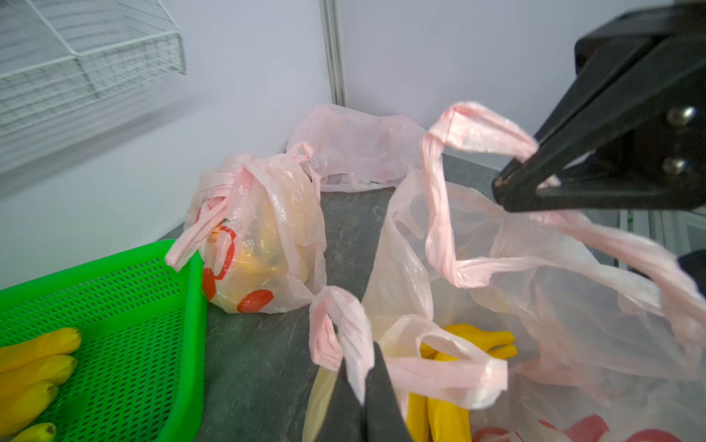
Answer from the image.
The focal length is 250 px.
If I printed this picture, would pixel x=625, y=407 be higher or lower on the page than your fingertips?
lower
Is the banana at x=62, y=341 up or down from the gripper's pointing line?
down
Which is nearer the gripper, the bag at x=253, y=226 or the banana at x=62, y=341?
bag
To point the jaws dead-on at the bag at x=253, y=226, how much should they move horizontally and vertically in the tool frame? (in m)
0.141 left, then 0.076 down
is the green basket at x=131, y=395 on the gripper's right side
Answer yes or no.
no
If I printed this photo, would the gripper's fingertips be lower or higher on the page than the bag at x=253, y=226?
lower
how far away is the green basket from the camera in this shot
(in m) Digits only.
0.313
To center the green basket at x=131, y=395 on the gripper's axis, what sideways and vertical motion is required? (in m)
0.285 left, then 0.240 down
